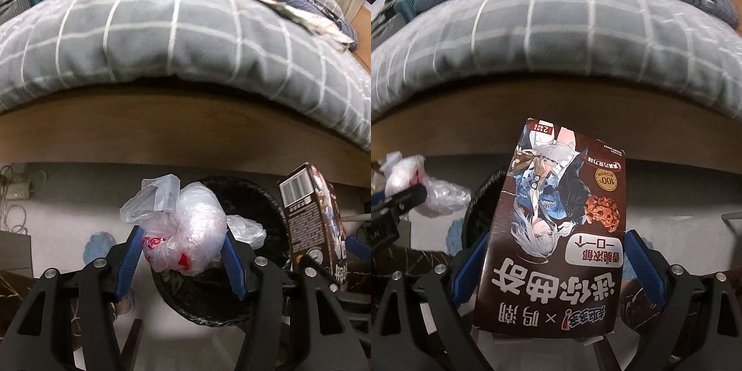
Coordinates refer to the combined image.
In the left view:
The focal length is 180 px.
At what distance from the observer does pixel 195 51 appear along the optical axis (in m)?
0.094

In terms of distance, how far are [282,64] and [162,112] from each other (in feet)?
0.439

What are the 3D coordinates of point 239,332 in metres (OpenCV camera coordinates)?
(0.196, 0.519, 0.437)

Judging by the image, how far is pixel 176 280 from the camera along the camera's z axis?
0.341 metres

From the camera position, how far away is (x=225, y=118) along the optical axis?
0.631 feet

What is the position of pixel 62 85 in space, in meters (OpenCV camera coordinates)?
(-0.110, -0.091, 0.111)

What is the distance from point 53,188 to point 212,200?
0.632 meters

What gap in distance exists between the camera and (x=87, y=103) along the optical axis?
0.157 metres

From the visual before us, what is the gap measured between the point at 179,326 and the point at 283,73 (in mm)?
641

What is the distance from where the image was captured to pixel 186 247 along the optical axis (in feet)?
0.309

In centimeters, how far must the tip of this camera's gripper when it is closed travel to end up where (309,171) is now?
13.7

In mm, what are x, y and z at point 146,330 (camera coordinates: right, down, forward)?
(-121, 466, 413)

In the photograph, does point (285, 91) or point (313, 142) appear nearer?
point (285, 91)

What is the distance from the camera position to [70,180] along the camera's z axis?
1.721 ft

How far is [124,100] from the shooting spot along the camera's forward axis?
161mm

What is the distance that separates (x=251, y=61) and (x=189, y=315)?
339 mm

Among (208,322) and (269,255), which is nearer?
(208,322)

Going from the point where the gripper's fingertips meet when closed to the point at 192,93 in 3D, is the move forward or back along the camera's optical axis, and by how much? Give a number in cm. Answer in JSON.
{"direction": "forward", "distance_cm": 3.0}

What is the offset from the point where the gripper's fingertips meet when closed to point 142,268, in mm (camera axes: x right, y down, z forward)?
(-125, 215, 352)

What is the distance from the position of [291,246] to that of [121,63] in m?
0.213

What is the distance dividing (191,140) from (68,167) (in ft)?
1.728

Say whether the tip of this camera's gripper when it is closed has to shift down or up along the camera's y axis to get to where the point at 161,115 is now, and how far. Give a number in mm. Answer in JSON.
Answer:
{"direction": "up", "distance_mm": 116}

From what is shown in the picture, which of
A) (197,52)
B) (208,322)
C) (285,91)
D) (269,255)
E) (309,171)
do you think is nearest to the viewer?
(197,52)

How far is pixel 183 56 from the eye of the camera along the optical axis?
96mm

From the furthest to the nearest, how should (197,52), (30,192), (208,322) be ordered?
(30,192) > (208,322) > (197,52)

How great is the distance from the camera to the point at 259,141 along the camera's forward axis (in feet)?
0.772

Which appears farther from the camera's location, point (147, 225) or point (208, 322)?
point (208, 322)
